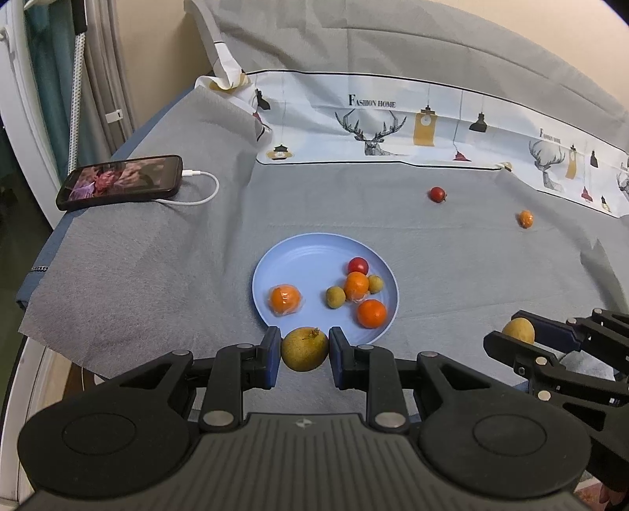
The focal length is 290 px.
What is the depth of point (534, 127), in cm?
60.0
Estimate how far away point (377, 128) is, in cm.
67.8
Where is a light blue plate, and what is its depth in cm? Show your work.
Location: (311, 261)
Edges: (253, 278), (398, 296)
Size in the image = sqrt((398 - 253)**2 + (296 - 278)**2) = 146 px
True size ~ 19.6 cm
Distance from the camera = focal length * true size / size in the image = 290 * 19.6 / 146 = 38.9 cm
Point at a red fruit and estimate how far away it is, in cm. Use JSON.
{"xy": [437, 194], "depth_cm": 54.9}
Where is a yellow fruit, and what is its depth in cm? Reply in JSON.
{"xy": [335, 295], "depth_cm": 37.2}
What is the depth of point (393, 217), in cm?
52.0
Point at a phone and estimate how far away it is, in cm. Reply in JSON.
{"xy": [138, 180], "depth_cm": 28.2}
